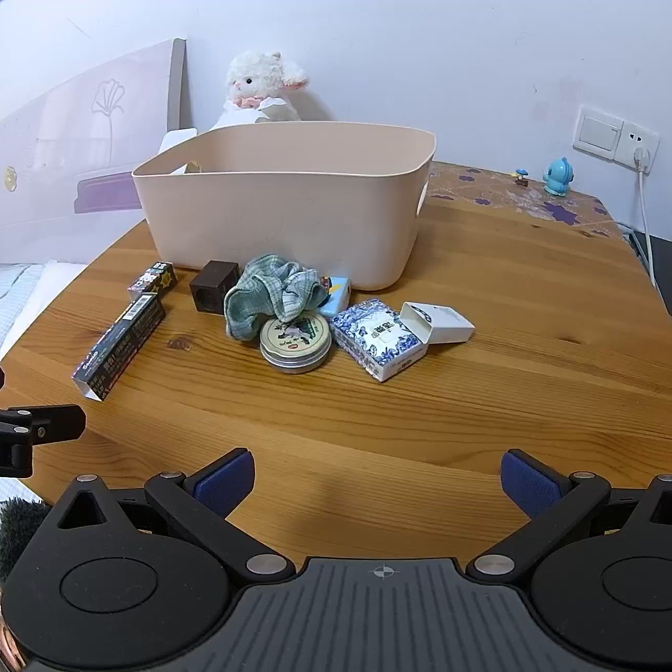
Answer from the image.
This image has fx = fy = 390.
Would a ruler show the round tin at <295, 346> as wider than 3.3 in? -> No
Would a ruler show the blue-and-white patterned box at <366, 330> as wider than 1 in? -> Yes
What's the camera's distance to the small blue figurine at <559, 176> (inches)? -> Approximately 22.5 in.
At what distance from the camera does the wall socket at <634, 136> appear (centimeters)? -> 51.9 cm from the camera.
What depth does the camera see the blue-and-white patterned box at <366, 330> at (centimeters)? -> That's 28.9 cm.
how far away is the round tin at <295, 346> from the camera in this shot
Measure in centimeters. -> Roughly 27.7 cm.
